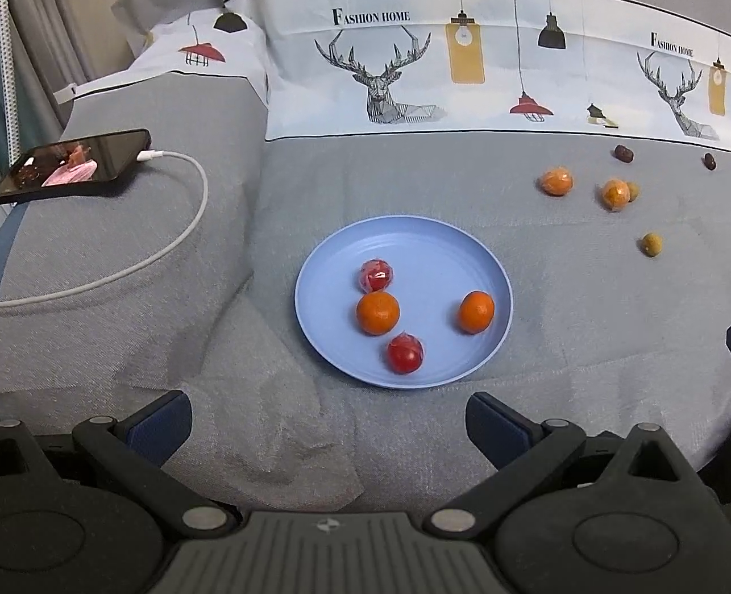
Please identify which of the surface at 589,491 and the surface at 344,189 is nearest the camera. The surface at 589,491.
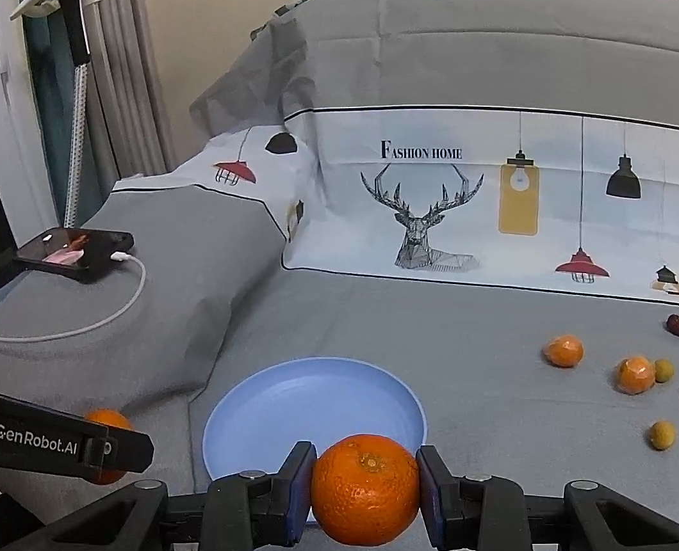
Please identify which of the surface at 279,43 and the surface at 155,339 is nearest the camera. The surface at 155,339.
